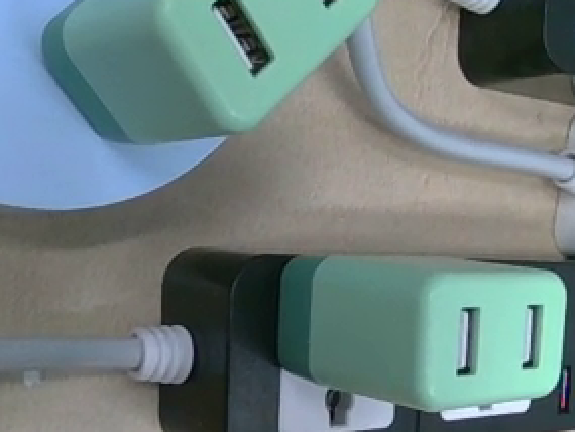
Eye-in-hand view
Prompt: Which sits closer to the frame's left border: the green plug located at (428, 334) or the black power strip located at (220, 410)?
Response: The black power strip

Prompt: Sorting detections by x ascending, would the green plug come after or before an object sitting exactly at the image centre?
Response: After

